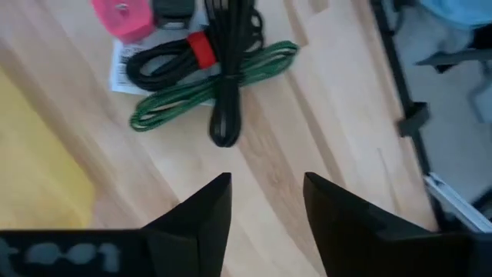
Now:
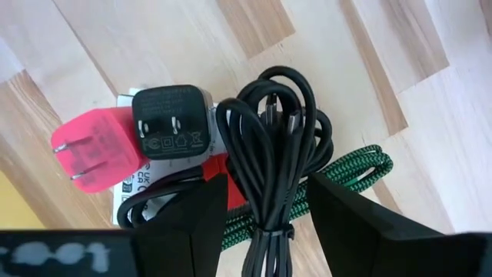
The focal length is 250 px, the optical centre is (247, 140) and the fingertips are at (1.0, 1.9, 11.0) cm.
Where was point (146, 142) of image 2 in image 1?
[159, 2]
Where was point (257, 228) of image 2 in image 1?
[220, 76]
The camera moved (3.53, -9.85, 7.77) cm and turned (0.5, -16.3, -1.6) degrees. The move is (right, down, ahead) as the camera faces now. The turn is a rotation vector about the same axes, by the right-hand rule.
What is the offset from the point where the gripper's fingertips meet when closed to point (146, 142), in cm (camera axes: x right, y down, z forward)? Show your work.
Same point in image 1: (159, 2)
Lens distortion: small
With the camera's turn undone = (159, 2) rotated by (-0.5, 16.3, 1.6) degrees = (237, 11)
Disparity in y = 11 − 142 = -131 px
Pixels from centre = 11 − 140 = -129 px
Depth = (focal length × move down − pixels from centre × move ahead) ÷ disparity = (250 × (-9.85) − (-129) × 7.77) ÷ (-131) = (-2462.5 − (-1002.33)) ÷ (-131) = -1460.17 ÷ (-131) = 11.1 cm
Right of the camera = (x − centre x) × depth ÷ focal length = (146 − 247) × 11.1 ÷ 250 = -4.5 cm
Down from the camera = (y − centre y) × depth ÷ focal length = (142 − 140) × 11.1 ÷ 250 = 0.1 cm
From the fingertips = (right, down, depth) − fingertips = (-4.5, 0.1, 11.1) − (1.0, 1.9, 11.0) = (-5.5, -1.8, 0.1) cm
Is that point where the fingertips would close? no
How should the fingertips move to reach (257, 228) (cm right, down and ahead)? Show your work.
Same point in image 1: (220, 76)
Lens distortion: small
With the camera's turn undone = (220, 76) rotated by (-0.5, 16.3, 1.6) degrees = (293, 78)
Disparity in y = 78 − 228 = -150 px
Pixels from centre = 78 − 140 = -62 px
Depth = (focal length × move down − pixels from centre × move ahead) ÷ disparity = (250 × (-9.85) − (-62) × 7.77) ÷ (-150) = (-2462.5 − (-481.74)) ÷ (-150) = -1980.76 ÷ (-150) = 13.2 cm
Right of the camera = (x − centre x) × depth ÷ focal length = (257 − 247) × 13.2 ÷ 250 = 0.5 cm
Down from the camera = (y − centre y) × depth ÷ focal length = (228 − 140) × 13.2 ÷ 250 = 4.6 cm
From the fingertips = (right, down, depth) − fingertips = (0.5, 4.6, 13.2) − (1.0, 1.9, 11.0) = (-0.5, 2.7, 2.2) cm
Is that point where the fingertips would close? no
